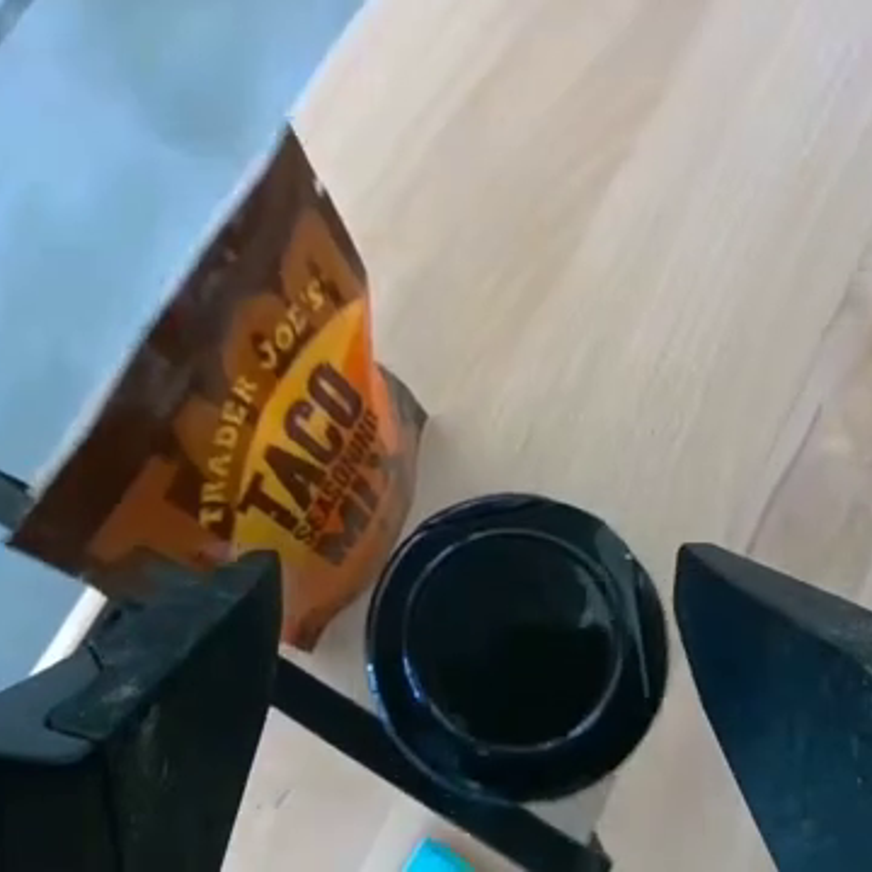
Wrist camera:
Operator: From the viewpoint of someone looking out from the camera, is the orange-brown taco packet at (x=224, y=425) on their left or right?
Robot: left
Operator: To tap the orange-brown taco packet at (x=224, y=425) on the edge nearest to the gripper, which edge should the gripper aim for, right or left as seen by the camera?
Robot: right
